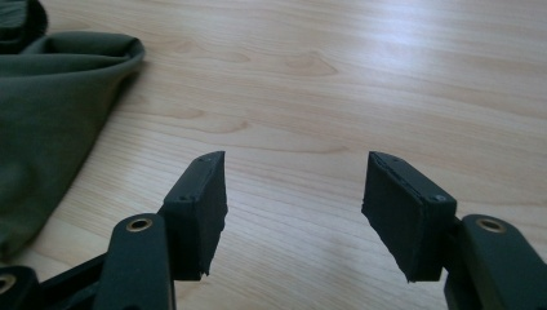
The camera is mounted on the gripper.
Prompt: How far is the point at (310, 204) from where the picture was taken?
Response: approximately 15.6 centimetres

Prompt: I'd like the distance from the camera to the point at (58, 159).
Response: approximately 17.7 centimetres

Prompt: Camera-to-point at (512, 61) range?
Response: approximately 19.2 centimetres

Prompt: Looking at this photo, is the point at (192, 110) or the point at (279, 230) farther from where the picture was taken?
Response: the point at (192, 110)

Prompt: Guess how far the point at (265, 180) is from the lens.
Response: approximately 16.6 centimetres

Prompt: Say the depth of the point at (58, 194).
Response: approximately 17.3 centimetres

